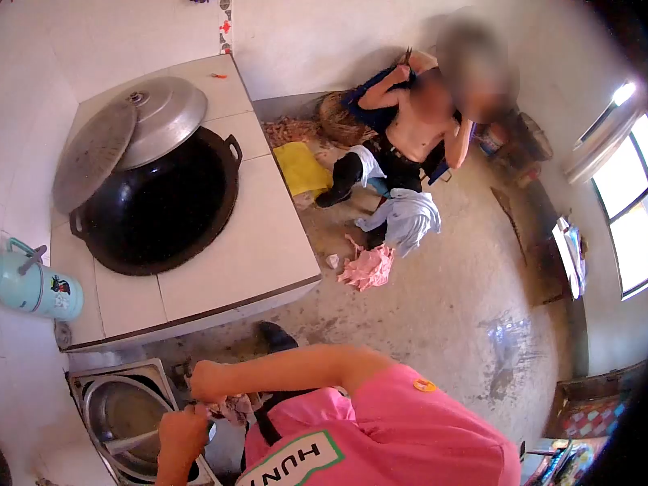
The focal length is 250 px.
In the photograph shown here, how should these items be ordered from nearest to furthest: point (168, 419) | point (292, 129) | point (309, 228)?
point (168, 419) < point (309, 228) < point (292, 129)

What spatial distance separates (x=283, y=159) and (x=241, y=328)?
3.208 ft

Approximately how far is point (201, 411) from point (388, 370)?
0.314 metres

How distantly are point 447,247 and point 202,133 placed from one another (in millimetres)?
1593

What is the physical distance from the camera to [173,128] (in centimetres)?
63.1

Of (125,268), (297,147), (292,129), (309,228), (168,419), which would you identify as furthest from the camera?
(292,129)

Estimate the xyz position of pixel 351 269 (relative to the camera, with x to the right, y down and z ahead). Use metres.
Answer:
(0.157, 0.145, 1.382)

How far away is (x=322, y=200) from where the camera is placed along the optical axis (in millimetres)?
1367

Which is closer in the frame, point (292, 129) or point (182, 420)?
point (182, 420)

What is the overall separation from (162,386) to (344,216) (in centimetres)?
128.2

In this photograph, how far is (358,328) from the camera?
4.102ft

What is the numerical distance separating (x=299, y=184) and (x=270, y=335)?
83.9cm

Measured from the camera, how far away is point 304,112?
5.219 ft

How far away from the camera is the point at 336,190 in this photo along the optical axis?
128.8cm

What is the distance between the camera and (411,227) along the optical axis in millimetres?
1172

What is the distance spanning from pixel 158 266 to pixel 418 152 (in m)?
1.236

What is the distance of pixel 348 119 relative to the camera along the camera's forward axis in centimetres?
153.1

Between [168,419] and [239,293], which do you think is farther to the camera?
[239,293]

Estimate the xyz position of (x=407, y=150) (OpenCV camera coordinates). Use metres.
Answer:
(0.443, -0.464, 1.168)

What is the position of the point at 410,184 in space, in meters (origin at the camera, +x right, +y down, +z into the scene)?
(0.489, -0.317, 1.306)

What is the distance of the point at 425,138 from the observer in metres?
1.114

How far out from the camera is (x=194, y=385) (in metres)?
0.352

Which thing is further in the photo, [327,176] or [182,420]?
[327,176]
